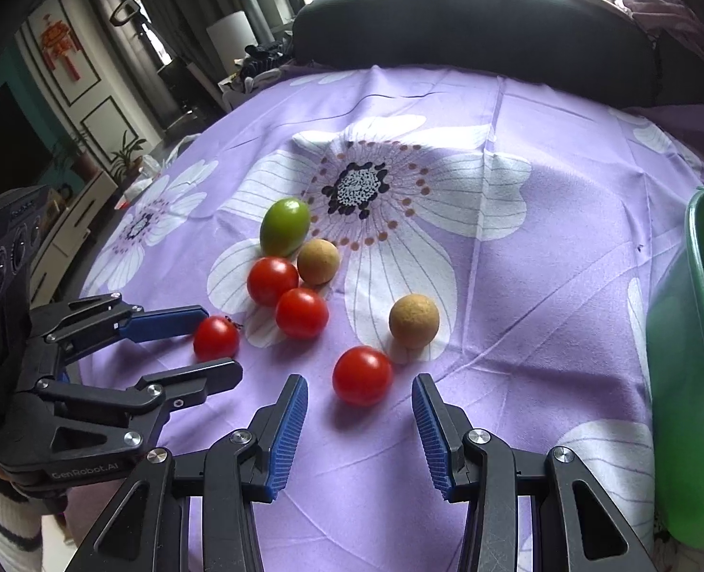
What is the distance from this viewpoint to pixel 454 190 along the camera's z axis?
17.2 cm

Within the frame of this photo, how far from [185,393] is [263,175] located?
0.18m

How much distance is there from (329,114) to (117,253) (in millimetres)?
331

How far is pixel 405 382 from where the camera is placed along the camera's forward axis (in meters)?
0.13

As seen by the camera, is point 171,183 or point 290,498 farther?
point 171,183

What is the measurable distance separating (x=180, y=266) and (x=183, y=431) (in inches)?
4.62

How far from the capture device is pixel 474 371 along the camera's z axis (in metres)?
0.13

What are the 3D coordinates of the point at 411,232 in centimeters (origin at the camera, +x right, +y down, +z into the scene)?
(3.7, -3.4, 17.8)

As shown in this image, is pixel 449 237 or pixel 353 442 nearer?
pixel 353 442

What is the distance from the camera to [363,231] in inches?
7.58

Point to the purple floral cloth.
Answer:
(530, 312)

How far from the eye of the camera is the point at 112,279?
256 millimetres

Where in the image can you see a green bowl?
[687,359]

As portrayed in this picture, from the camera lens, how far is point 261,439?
0.07 metres

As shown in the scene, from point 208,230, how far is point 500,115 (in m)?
0.30

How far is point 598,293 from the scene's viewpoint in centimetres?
10.0

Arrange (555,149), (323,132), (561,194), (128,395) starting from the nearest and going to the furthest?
(128,395), (561,194), (555,149), (323,132)

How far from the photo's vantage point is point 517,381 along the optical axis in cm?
11.3

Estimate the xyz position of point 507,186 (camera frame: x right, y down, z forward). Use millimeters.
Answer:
(95, -63, 157)
